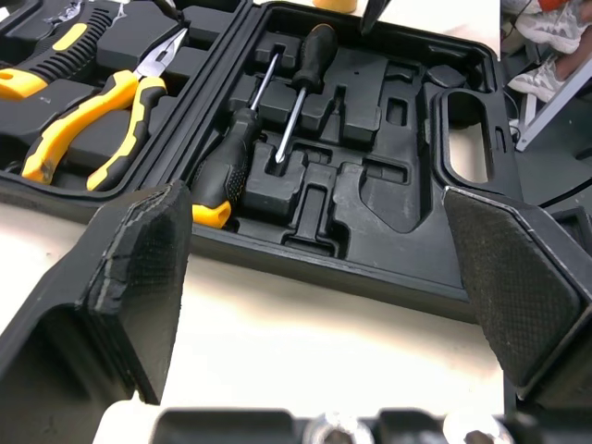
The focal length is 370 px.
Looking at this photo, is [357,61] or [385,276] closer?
[385,276]

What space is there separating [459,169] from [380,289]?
11.6cm

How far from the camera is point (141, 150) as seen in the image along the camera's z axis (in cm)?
18.8

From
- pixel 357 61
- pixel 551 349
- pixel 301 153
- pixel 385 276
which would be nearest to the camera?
pixel 551 349

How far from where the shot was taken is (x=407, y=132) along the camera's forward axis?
247 mm

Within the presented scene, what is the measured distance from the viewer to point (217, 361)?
0.167 meters

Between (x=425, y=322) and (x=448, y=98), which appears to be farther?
(x=448, y=98)

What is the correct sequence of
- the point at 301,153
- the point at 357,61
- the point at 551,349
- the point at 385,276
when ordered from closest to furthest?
1. the point at 551,349
2. the point at 385,276
3. the point at 301,153
4. the point at 357,61

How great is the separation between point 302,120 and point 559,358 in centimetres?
19.1

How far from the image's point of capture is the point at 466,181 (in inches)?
7.98

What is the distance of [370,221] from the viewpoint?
0.615ft

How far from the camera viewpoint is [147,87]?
0.711 ft

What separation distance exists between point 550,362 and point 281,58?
0.817 ft

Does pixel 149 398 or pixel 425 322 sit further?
pixel 425 322

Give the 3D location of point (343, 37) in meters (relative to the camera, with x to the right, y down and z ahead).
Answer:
(0.038, -0.143, 0.282)

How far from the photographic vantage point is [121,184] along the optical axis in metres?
0.178

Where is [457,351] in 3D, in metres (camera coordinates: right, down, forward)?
(0.079, 0.064, 0.175)

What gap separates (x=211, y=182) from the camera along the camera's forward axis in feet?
0.596

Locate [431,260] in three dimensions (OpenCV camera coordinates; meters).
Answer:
(0.067, 0.019, 0.177)

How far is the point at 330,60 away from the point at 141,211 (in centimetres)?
22.6

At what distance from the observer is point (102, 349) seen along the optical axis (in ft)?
0.192

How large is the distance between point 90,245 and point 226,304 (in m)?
0.128

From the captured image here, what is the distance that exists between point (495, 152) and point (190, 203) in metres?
0.190
